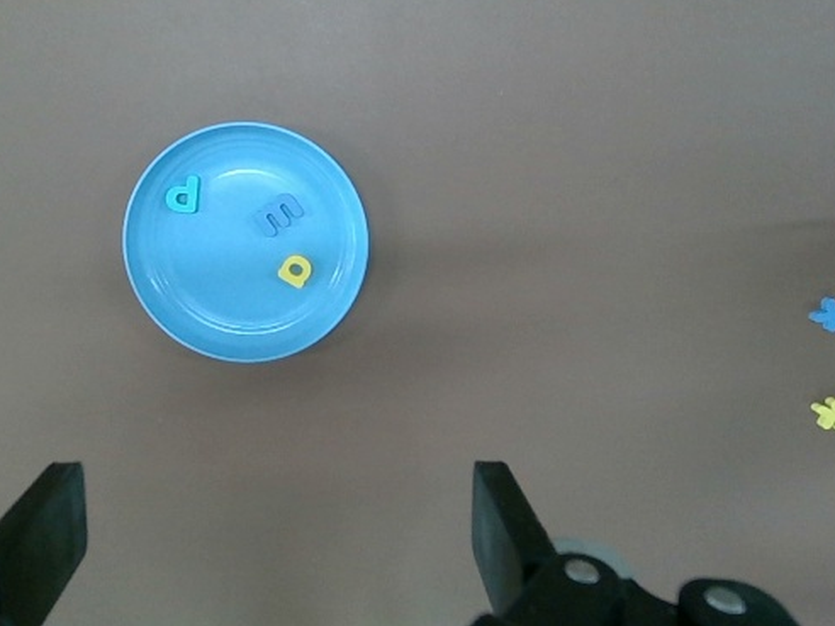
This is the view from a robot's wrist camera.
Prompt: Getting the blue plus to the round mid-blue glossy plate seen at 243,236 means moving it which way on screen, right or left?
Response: Left

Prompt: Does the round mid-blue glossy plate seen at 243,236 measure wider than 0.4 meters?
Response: No

